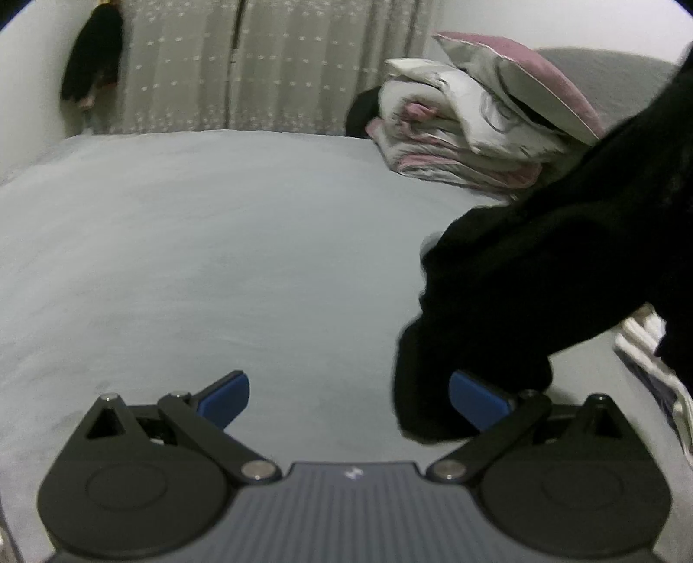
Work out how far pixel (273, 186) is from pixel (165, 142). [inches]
approximately 28.1 inches
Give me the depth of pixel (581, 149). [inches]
approximately 28.3 inches
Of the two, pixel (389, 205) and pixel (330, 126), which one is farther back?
pixel (330, 126)
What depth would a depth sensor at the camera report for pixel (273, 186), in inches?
approximately 23.6 inches
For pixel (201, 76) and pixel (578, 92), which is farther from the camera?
pixel (201, 76)
